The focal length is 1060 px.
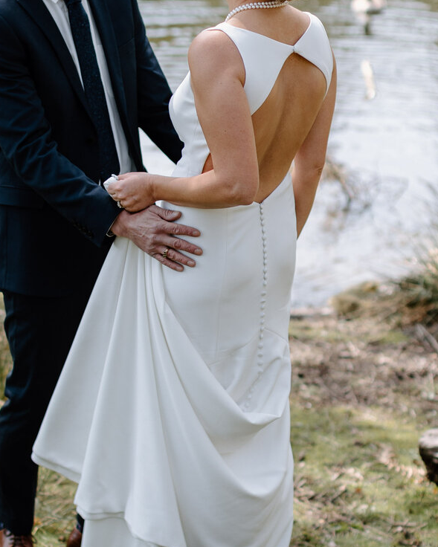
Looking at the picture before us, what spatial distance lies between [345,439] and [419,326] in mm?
1387

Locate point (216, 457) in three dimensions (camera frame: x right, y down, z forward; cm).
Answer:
(-1, 57, 328)

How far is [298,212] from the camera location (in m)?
3.54

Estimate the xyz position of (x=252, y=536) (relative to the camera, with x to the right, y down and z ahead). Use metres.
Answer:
(0.11, 0.84, 3.39)

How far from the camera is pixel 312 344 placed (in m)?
6.01

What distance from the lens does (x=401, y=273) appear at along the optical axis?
22.4 feet

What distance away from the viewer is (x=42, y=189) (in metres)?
3.19

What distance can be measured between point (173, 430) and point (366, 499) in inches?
53.8

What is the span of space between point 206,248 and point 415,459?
6.20ft

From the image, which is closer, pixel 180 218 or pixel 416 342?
pixel 180 218

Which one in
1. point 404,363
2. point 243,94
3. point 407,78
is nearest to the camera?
point 243,94

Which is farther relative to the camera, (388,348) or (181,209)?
(388,348)

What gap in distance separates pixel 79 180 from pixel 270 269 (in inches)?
26.0

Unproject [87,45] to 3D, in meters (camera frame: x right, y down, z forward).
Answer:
(-0.42, -0.73, 3.36)

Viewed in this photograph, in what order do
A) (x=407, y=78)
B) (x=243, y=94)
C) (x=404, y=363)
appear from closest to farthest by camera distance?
(x=243, y=94), (x=404, y=363), (x=407, y=78)

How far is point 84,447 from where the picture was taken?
3438 millimetres

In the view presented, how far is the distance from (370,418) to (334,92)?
216 centimetres

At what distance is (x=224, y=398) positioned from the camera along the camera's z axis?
3282 millimetres

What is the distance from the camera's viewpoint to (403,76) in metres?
11.0

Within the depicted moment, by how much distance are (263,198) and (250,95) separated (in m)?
0.37

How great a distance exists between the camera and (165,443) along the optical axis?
3295 millimetres

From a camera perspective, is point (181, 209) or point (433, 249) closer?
point (181, 209)

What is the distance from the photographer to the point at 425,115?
10131 mm
